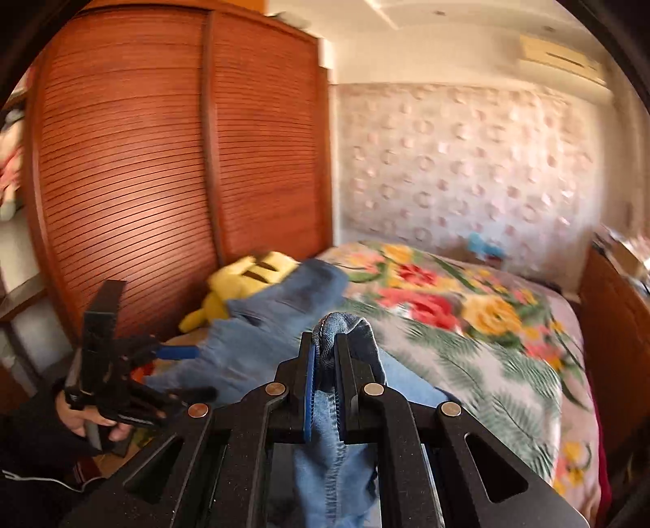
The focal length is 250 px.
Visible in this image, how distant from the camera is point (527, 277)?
1585 millimetres

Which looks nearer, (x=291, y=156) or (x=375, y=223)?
(x=291, y=156)

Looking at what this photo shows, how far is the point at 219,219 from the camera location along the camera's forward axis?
922 millimetres

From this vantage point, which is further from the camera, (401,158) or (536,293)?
(401,158)

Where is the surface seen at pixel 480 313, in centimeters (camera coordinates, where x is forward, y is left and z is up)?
(92.6, -67.0, -12.9)

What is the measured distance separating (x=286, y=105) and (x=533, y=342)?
4.943 ft

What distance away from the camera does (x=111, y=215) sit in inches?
22.37

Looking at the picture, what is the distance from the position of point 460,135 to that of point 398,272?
1.35 metres

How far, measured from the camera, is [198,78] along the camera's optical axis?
0.63 m

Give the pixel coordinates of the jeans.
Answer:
(345, 324)

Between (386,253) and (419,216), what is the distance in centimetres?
86.7

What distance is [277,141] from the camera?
3.477ft

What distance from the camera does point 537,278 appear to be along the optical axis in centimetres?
152.6

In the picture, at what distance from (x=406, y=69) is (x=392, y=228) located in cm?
149.3

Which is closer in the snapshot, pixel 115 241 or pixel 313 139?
pixel 115 241

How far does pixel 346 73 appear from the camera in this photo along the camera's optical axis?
181.0 cm

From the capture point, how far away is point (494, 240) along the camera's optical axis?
1.74 metres

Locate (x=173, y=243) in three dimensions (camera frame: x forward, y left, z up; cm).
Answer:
(78.4, 51.8, 14.0)
